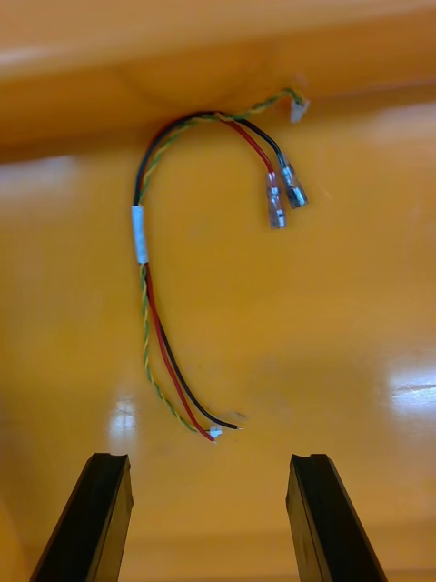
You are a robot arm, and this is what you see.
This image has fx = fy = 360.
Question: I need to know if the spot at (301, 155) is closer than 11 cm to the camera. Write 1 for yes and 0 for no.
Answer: 0

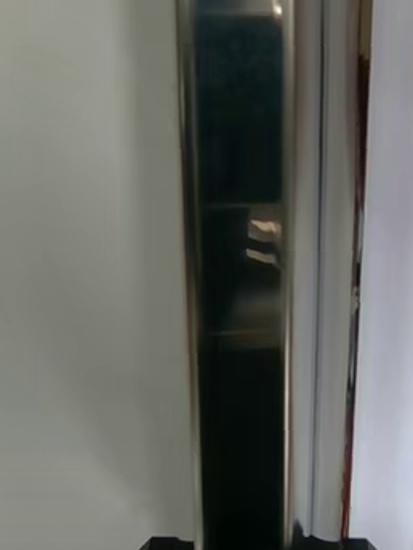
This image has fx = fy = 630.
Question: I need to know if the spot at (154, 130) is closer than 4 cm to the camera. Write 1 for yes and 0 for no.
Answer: 0

